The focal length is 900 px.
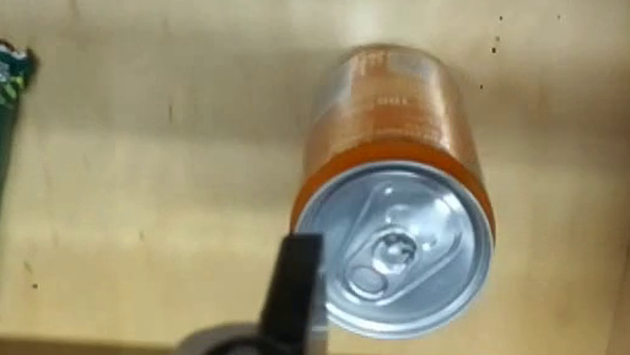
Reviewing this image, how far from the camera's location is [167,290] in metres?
0.370

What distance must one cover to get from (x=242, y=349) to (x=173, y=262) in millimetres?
251

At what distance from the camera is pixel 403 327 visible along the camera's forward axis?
0.819 feet

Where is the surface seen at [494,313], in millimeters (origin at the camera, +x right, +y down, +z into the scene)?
(74, 56, 366)

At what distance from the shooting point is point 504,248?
35.4 cm

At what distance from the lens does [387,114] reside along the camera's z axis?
0.258 m

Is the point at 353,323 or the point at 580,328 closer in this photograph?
the point at 353,323

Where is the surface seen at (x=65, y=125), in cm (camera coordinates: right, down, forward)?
(-9.2, -1.9, 34.5)

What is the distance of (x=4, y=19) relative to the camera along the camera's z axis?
330 mm

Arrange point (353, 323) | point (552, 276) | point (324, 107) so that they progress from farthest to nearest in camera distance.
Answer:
point (552, 276) → point (324, 107) → point (353, 323)

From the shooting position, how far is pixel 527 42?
1.054 ft

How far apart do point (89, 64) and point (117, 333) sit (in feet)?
0.372

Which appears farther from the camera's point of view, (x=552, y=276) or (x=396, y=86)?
(x=552, y=276)

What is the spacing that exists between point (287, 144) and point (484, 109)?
0.075 m

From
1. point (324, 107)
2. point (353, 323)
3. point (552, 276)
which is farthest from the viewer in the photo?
point (552, 276)

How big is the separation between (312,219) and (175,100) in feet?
0.372

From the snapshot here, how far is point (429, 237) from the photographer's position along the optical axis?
242 millimetres

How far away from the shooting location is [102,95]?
34.0 cm

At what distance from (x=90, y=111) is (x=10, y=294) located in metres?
0.088

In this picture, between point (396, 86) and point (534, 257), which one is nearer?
point (396, 86)

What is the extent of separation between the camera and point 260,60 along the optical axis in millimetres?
330

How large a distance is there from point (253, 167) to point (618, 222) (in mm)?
145

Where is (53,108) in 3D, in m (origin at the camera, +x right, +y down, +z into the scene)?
(-0.096, -0.025, 0.343)
